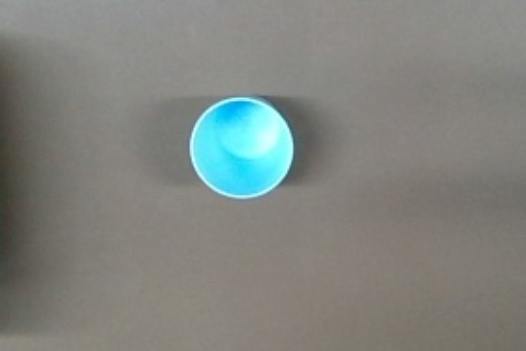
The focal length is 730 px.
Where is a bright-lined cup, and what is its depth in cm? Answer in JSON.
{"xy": [241, 141], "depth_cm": 61.4}
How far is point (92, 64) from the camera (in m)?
0.619
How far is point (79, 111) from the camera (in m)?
0.628
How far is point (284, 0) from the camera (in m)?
0.603
